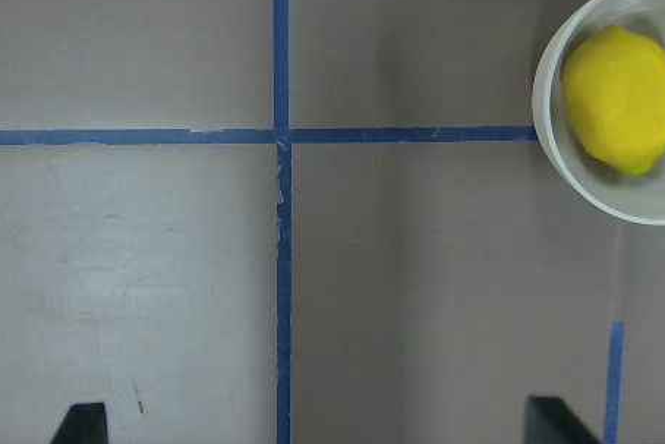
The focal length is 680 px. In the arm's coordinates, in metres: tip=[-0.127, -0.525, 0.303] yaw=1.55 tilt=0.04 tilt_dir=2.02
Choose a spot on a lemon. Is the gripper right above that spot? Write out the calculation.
Lemon: at (621, 101)
Going straight down, the gripper lands at: (265, 210)
Error right in the picture ~ 0.214 m
Error up in the picture ~ 0.070 m
Picture right, in the arm's axes = (cos(yaw), sin(yaw)) = (cos(1.55), sin(1.55)) = (0.021, 1.000)
Picture up, in the arm's axes = (-sin(yaw), cos(yaw)) = (-1.000, 0.021)
Move = error right * picture right + error up * picture up = 0.214 * (0.021, 1.000) + 0.070 * (-1.000, 0.021) = (-0.066, 0.215) m
Goal = tip + move = (-0.127, -0.525) + (-0.066, 0.215) = (-0.193, -0.310) m
Length of the move = sqrt((-0.066)**2 + 0.215**2) = 0.225 m
Lined up (within 0.02 m)? 0.225 >= 0.02, so no
